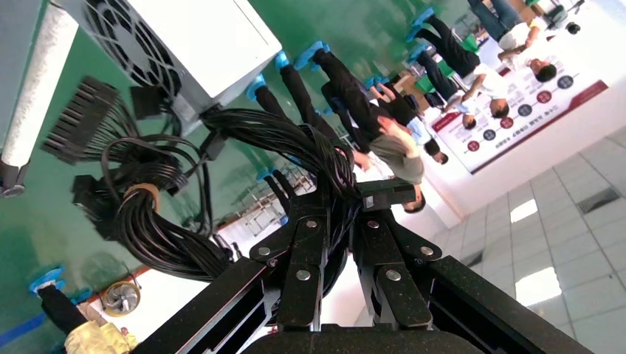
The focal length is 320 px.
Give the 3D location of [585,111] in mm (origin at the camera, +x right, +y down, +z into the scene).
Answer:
(4423, -1128, 5223)

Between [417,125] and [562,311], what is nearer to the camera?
[562,311]

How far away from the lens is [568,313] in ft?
9.851

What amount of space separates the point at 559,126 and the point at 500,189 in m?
1.411

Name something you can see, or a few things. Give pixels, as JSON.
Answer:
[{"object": "power supply", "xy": [176, 43]}]

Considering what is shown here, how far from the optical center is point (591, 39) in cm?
494.1

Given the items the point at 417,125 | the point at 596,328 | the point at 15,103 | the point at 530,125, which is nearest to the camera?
the point at 15,103

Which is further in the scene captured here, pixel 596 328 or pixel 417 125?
pixel 417 125

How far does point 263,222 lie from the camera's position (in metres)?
5.183

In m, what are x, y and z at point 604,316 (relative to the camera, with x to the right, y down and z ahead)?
(2.492, 1.170, 2.754)

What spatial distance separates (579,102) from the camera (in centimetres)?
523.0

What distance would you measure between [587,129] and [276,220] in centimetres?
533.7

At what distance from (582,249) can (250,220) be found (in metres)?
4.316

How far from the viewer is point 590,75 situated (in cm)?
507.5

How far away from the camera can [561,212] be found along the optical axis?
4.336m

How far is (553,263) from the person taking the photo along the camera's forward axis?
3.648 m

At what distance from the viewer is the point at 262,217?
5.179m

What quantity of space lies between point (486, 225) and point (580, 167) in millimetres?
1615
